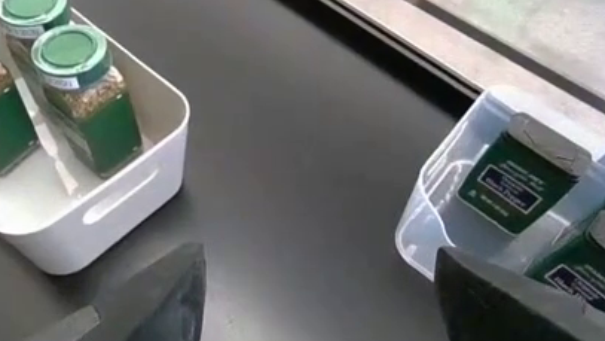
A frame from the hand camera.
The spot at pixel 351,206 lies at roughly 15.4 inches from the camera.
Of the two, the spot at pixel 561,8 and the spot at pixel 141,177, the one nearest the camera is the spot at pixel 141,177.
From where the picture was taken, the spot at pixel 442,148 is about 12.9 inches away.
